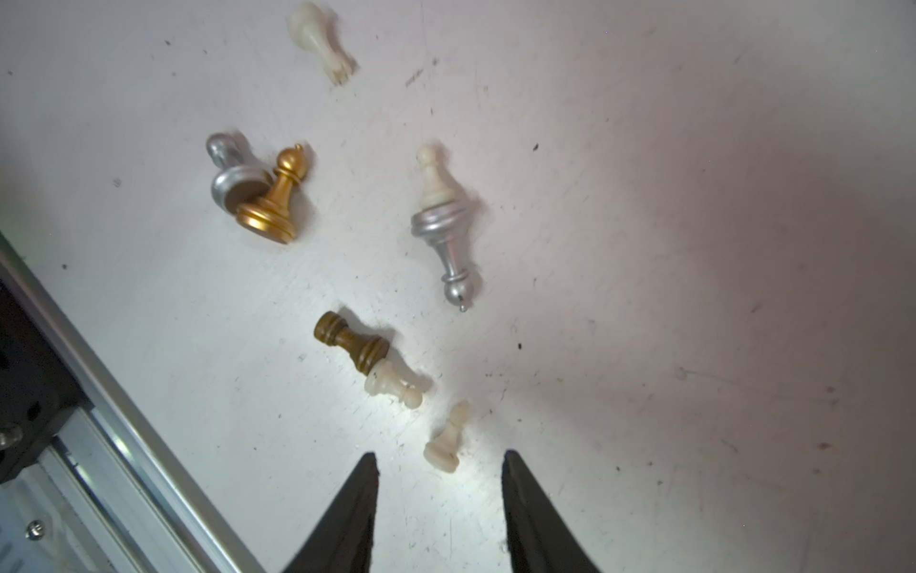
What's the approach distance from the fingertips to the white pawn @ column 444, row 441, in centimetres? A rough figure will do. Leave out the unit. 4
